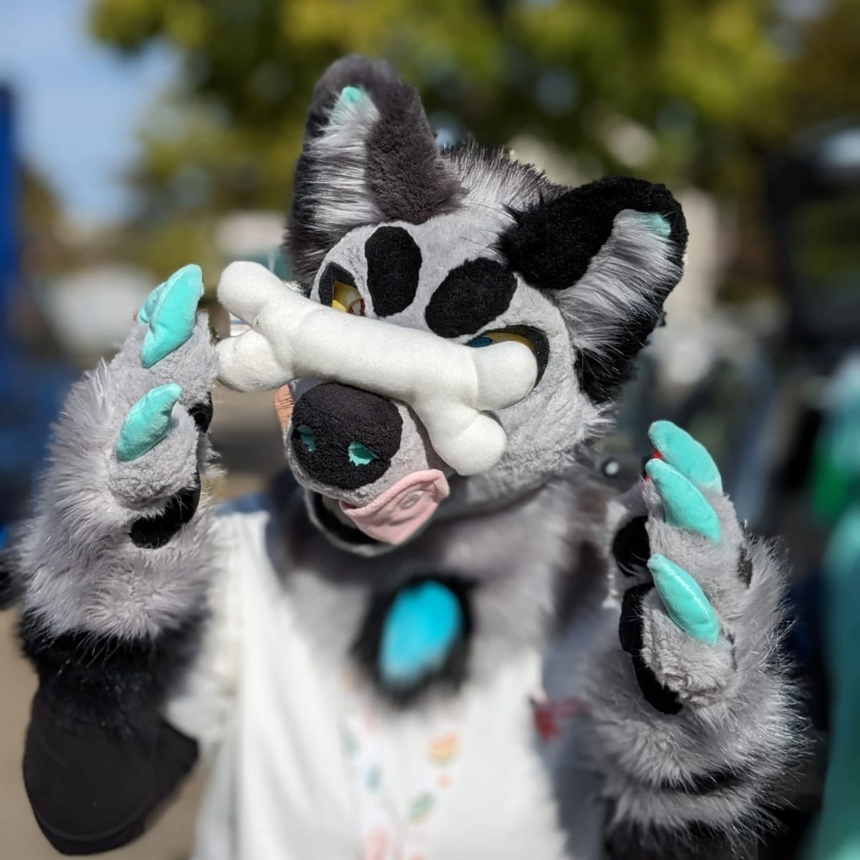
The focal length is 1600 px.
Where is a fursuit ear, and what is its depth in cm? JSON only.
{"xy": [363, 161], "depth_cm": 127.8}
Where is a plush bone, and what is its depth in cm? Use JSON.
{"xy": [375, 363], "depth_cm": 116.4}
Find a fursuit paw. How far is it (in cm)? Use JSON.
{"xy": [683, 578], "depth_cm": 113.6}
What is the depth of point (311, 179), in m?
1.313
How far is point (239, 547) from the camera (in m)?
1.413
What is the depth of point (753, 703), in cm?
118.4
